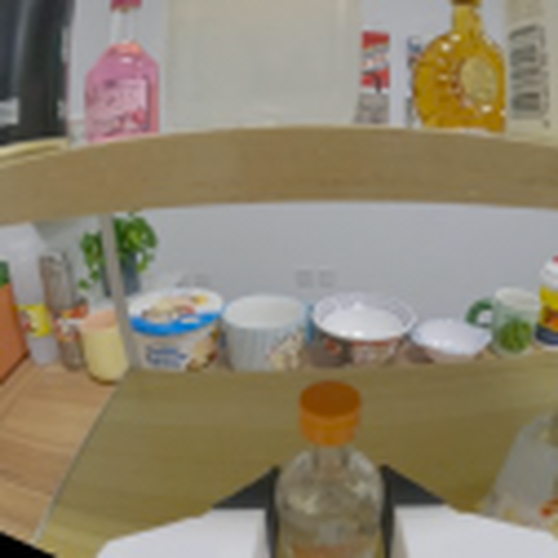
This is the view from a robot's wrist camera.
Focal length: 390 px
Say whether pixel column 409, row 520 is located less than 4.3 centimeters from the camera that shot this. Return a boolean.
False
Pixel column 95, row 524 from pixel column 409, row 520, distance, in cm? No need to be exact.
16 centimeters.
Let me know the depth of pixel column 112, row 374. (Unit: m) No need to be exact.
0.54 meters.
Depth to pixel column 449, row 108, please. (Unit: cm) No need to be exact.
16 centimeters.
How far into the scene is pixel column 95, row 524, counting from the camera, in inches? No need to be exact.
6 inches.
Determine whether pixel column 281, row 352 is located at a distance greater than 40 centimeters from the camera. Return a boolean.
True
